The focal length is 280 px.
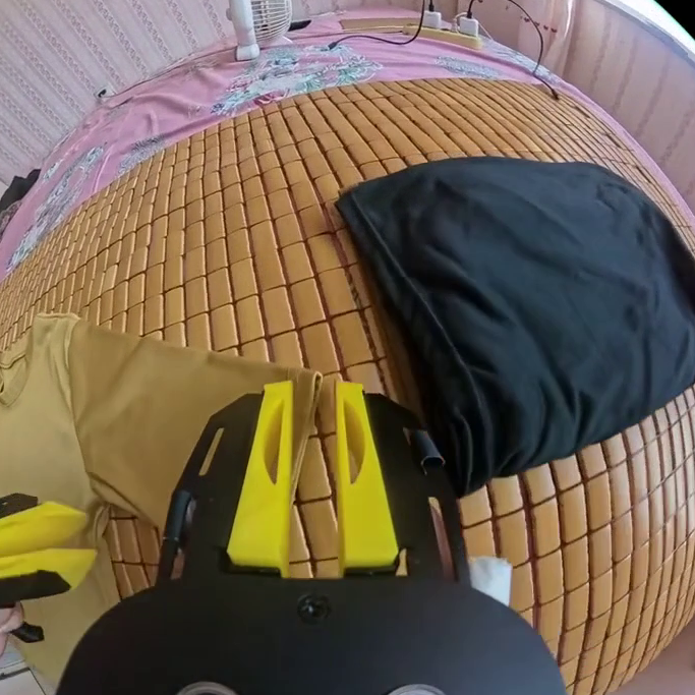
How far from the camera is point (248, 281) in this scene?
0.21 meters

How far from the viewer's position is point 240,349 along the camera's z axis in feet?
0.64

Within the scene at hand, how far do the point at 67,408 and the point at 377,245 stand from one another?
32.4 cm

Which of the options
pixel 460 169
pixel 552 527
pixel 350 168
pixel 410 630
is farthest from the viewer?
pixel 350 168

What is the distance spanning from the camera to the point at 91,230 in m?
0.28

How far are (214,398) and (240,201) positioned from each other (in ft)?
0.62

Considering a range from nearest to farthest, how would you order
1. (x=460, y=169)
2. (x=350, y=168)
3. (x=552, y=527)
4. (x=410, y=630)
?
(x=410, y=630) < (x=552, y=527) < (x=460, y=169) < (x=350, y=168)

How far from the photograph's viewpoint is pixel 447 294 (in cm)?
16.4

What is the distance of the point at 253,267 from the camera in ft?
0.71

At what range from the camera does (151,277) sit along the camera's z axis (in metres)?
0.23

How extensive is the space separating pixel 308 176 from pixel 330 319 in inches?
6.25

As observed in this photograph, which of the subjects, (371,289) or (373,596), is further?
(371,289)

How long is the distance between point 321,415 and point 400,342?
6.7 cm

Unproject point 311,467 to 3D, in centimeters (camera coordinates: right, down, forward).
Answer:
(-2.0, 7.1, 15.8)

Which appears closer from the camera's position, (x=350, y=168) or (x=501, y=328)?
(x=501, y=328)

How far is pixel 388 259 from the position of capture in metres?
0.18

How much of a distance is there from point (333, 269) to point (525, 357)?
141 millimetres

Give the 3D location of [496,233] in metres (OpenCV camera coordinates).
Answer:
(0.103, -0.080, 0.177)

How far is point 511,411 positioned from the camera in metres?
0.13

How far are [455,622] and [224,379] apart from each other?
0.19m

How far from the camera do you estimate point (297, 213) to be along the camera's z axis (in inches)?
9.24

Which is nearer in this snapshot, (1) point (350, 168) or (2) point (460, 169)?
(2) point (460, 169)

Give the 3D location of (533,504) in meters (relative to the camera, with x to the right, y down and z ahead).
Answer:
(0.117, 0.090, 0.137)
